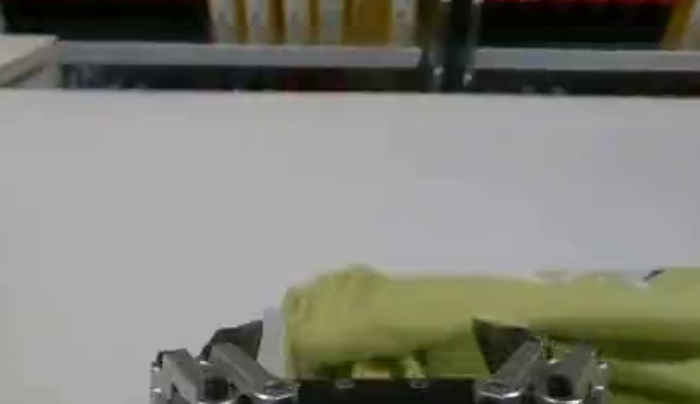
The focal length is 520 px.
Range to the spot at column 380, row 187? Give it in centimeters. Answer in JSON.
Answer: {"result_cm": 40.5}
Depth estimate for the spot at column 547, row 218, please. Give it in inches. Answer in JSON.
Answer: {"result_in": 14.6}
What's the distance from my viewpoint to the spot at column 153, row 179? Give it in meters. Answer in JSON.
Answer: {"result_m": 0.402}
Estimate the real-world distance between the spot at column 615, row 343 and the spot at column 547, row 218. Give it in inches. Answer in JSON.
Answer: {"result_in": 5.1}
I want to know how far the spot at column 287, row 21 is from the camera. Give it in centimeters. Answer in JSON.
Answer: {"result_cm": 104.2}
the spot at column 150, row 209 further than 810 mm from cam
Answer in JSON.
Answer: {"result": false}
